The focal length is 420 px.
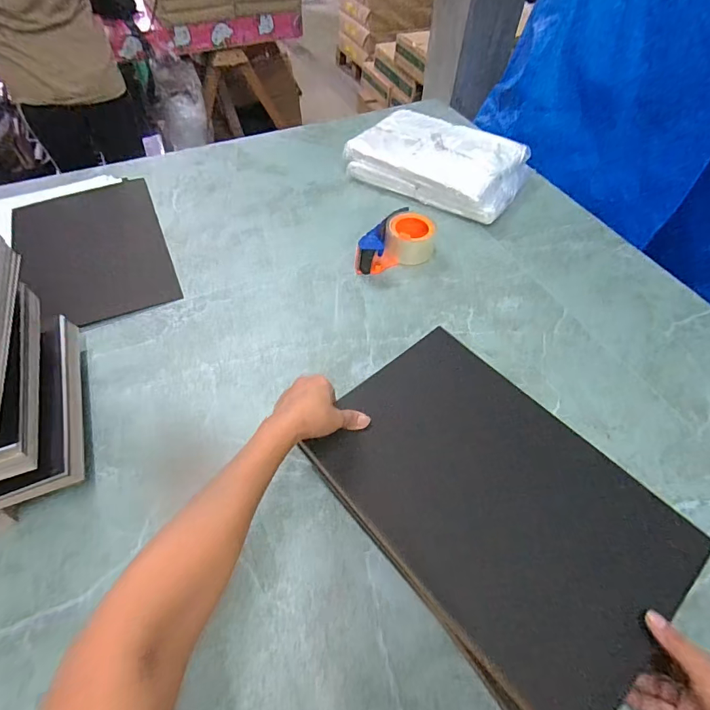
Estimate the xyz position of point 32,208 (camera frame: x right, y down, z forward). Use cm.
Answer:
(-63.1, -28.6, 82.4)

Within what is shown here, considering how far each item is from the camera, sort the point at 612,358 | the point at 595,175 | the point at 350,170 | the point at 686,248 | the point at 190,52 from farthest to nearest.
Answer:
the point at 190,52
the point at 595,175
the point at 686,248
the point at 350,170
the point at 612,358

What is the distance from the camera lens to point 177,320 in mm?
678

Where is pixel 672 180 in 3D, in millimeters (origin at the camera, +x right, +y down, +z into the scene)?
(787, -434, 1048)

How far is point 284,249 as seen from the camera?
791mm

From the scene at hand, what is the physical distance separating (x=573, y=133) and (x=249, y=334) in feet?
3.946

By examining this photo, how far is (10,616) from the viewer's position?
0.437 m

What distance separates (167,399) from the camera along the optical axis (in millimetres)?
592

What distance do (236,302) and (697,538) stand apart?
0.670 m

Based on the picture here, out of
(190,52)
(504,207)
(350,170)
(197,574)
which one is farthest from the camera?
(190,52)

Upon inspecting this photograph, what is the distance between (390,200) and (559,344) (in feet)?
1.459

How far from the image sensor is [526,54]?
1.357 metres

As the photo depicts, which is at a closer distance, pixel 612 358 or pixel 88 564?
pixel 88 564

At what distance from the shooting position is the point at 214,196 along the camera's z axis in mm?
902

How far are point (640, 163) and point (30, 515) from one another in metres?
1.477

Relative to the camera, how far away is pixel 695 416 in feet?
1.899

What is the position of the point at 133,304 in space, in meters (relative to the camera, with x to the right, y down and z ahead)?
(-0.468, -0.106, 0.890)

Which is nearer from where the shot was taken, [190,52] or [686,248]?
[686,248]

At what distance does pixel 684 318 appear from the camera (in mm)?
689

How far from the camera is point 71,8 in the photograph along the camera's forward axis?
1352 mm

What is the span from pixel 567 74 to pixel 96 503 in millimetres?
1555

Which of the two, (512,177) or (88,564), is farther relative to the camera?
(512,177)
